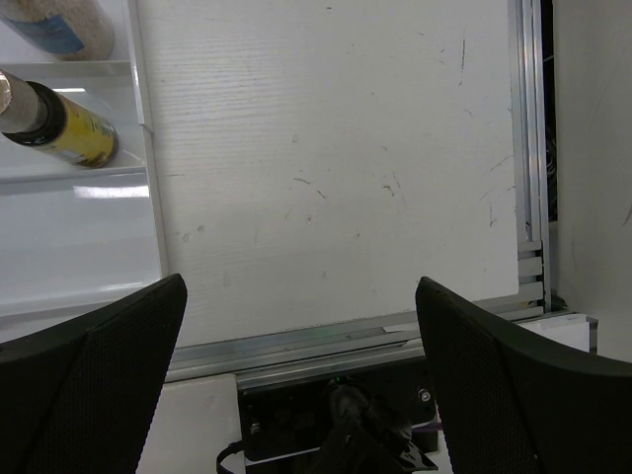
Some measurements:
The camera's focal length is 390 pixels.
How should I move, left or right, to get my gripper in line with the tiny yellow bottle?
A: right
B: left
B
What's the along-axis gap between the gripper tips and the tan cap?
A: 34.0cm
B: 8.5cm
C: 17.0cm
D: 4.2cm
B
Work out how far left or right the tan cap is from the claw.
A: 13.5cm right
B: 13.5cm left
B
Along the line the hand is pointing, how far ahead of the fingertips does the tiny yellow bottle lie?
A: 52.8cm
B: 17.2cm
C: 30.2cm
D: 9.9cm
D
